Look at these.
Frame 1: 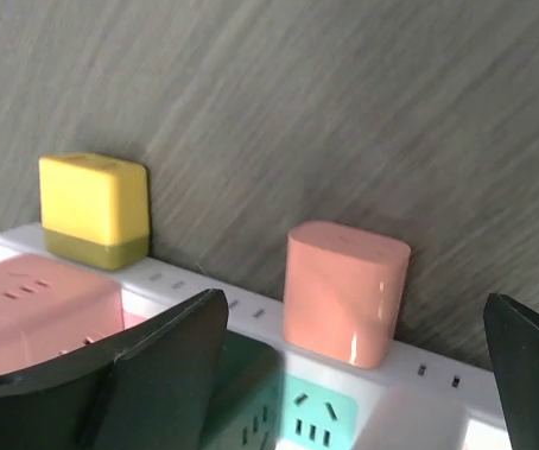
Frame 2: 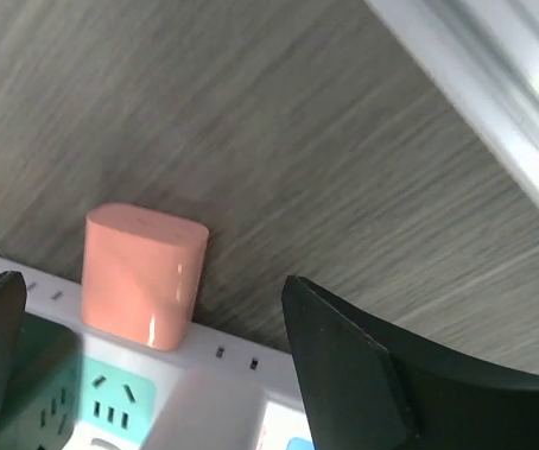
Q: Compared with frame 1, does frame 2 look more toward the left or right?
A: right
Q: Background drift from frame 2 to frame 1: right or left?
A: right
